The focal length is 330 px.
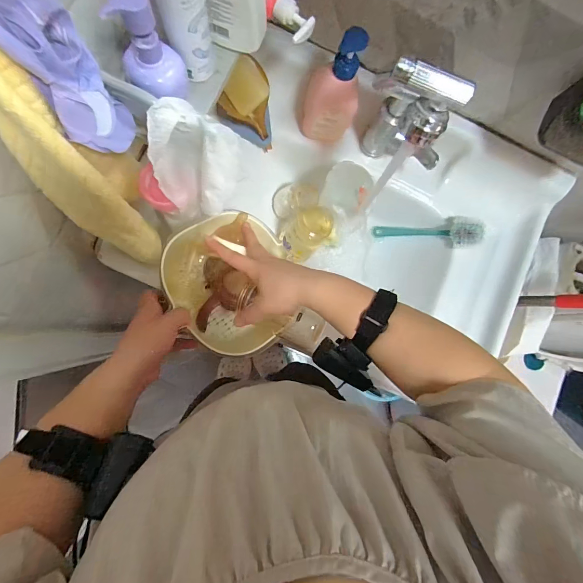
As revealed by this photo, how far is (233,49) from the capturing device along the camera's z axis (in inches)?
16.36

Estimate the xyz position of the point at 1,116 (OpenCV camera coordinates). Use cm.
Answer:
(-23.3, -14.1, 26.2)

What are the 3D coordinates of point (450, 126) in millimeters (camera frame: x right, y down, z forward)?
(289, -299, 590)

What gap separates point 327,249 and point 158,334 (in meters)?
0.440

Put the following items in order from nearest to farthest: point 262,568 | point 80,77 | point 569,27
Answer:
point 262,568
point 80,77
point 569,27

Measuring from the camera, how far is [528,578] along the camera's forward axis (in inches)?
5.87

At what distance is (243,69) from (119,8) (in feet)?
0.845

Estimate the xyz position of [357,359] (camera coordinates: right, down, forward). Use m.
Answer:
(0.076, 0.078, 0.373)

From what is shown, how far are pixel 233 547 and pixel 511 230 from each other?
68.7 cm

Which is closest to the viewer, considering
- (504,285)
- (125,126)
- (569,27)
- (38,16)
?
(38,16)

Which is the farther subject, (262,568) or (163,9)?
(163,9)

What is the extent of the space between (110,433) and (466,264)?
2.079ft

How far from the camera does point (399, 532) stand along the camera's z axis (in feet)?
0.612

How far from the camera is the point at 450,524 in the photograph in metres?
0.179

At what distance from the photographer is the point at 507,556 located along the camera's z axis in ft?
0.518

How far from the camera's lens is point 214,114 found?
572 millimetres

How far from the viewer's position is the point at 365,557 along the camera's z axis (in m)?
0.181

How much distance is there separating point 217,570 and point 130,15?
43.9cm

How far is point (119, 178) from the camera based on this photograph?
41.5 cm

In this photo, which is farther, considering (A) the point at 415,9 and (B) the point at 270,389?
(A) the point at 415,9

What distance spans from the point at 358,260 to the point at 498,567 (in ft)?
1.941

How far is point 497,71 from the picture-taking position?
1.599 feet

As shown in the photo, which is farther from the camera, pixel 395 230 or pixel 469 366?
pixel 395 230
